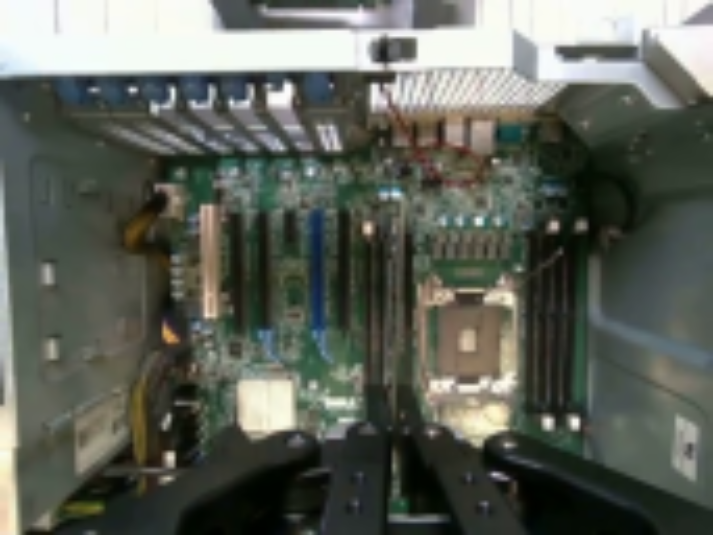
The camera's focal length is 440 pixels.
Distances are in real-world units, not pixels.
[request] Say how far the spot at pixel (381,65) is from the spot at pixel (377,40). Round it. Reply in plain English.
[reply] The actual distance between the spot at pixel (381,65) and the spot at pixel (377,40) is close to 1 cm.
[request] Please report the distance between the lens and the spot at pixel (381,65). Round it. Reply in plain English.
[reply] From the viewpoint of this photo, the spot at pixel (381,65) is 18 cm away.
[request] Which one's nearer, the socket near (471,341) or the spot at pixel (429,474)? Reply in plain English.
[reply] For the socket near (471,341) versus the spot at pixel (429,474), closer to the camera is the spot at pixel (429,474).
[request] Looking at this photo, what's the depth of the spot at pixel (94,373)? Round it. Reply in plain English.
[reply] The depth at the spot at pixel (94,373) is 26 cm.
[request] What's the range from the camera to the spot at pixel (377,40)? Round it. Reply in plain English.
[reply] Judging by eye, the spot at pixel (377,40) is 18 cm from the camera.
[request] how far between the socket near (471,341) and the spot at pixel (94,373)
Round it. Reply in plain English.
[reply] The segment joining the socket near (471,341) and the spot at pixel (94,373) has a length of 26 cm.
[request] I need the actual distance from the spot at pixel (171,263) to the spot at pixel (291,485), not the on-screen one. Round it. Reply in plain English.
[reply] The segment joining the spot at pixel (171,263) and the spot at pixel (291,485) has a length of 28 cm.
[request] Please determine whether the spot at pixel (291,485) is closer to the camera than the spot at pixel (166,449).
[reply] Yes
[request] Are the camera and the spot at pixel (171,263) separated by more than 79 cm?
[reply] No
